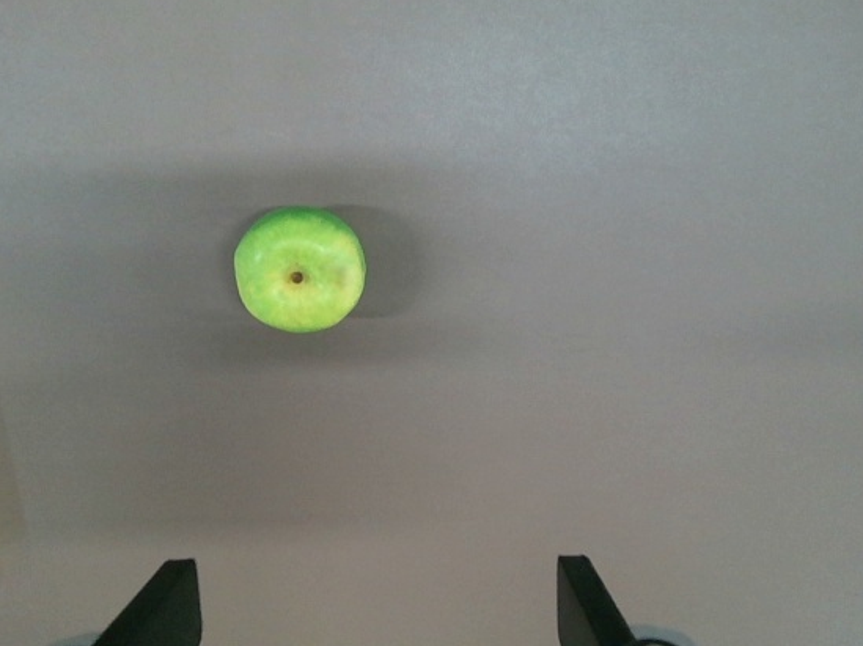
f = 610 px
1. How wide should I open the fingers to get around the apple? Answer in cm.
7.9
